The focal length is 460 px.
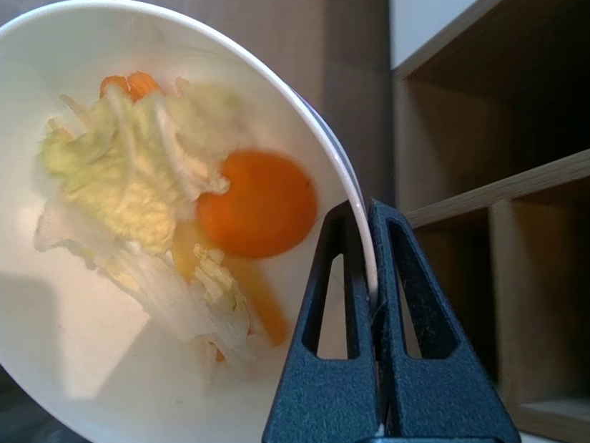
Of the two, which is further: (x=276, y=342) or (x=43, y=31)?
(x=276, y=342)

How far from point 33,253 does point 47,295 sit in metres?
0.015

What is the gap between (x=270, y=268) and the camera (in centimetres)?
16.6

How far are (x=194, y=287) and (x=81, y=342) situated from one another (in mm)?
42

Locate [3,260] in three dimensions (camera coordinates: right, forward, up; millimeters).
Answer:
(-93, 155, -13)

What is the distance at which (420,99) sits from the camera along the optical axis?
0.536m

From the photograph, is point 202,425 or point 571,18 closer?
point 202,425

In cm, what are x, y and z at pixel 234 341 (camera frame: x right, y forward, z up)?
(-2.2, 17.4, -4.5)

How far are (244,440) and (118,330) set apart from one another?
2.40 inches

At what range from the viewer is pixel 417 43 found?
20.83 inches

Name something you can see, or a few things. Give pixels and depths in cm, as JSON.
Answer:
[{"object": "scraps", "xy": [154, 202], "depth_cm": 16.6}, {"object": "dish", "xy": [11, 315], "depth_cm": 15.3}]

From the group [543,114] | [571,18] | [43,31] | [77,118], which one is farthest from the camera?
[543,114]

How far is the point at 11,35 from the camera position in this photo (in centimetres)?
11.8

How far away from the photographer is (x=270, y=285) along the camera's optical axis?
0.168 m

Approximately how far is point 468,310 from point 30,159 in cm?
44.8

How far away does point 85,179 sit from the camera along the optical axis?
16.3 cm

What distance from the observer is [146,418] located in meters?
0.158

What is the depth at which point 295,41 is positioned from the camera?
67.9 centimetres
